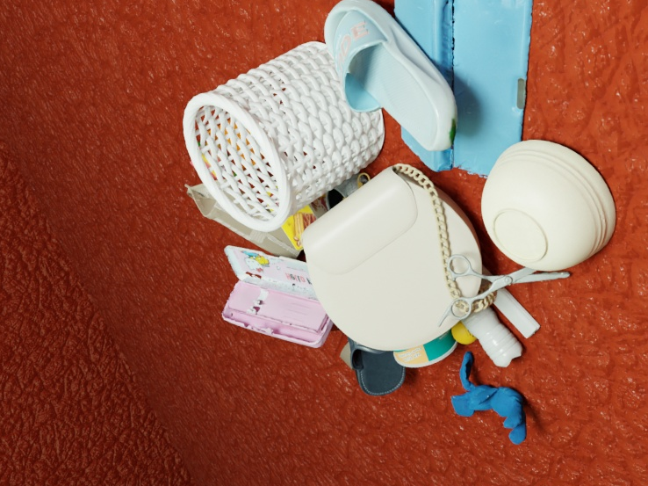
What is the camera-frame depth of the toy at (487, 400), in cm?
116.7
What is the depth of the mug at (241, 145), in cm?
125.4
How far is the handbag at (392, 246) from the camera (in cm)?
101.8
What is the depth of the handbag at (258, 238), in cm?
129.1
